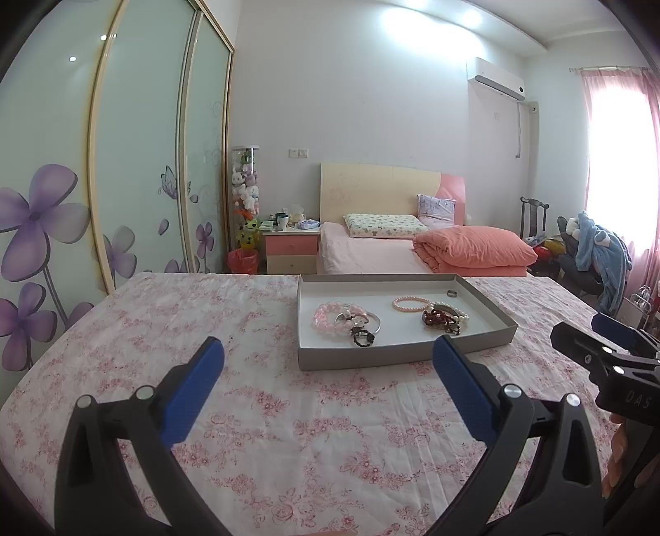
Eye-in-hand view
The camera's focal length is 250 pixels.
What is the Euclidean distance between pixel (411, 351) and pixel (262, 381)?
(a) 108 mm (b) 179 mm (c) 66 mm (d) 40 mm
(b)
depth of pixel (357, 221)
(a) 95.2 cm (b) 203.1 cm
(b)
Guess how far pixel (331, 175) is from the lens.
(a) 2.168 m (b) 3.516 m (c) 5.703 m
(a)
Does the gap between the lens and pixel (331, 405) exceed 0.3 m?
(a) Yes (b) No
(b)
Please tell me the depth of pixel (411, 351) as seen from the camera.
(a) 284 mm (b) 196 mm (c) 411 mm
(a)
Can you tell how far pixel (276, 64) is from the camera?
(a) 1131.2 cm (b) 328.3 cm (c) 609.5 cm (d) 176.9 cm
(d)
